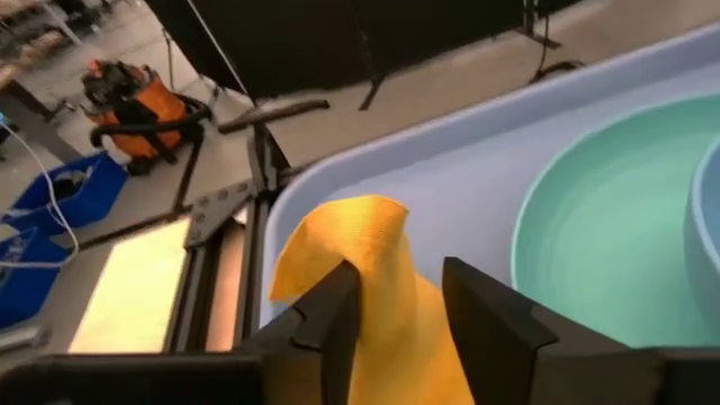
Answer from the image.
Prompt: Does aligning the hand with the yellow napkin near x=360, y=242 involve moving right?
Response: no

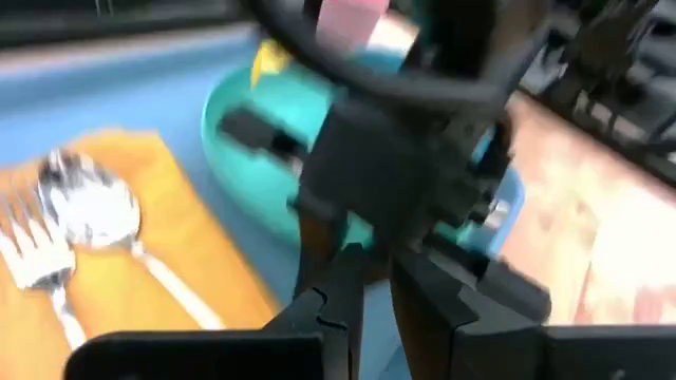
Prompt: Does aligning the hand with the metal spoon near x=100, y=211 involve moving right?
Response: no

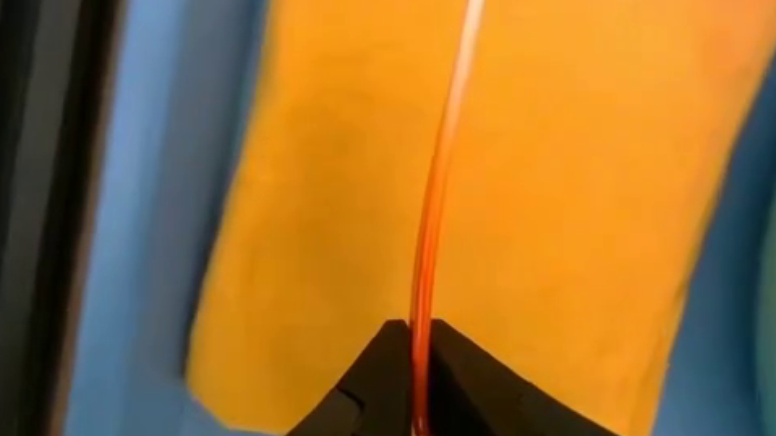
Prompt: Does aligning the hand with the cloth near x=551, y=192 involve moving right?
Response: yes

